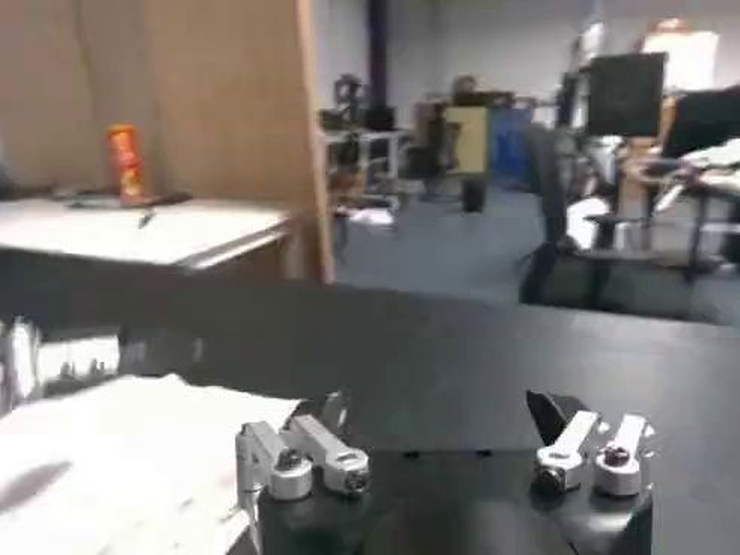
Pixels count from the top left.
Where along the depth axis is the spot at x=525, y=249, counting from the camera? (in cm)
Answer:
Maybe 393.1 cm.
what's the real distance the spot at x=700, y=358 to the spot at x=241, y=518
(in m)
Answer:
Roughly 0.450 m in a straight line.
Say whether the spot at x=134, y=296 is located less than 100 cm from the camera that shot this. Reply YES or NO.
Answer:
YES
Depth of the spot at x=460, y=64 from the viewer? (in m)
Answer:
It's roughly 7.049 m from the lens.
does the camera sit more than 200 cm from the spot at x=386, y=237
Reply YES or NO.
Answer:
YES
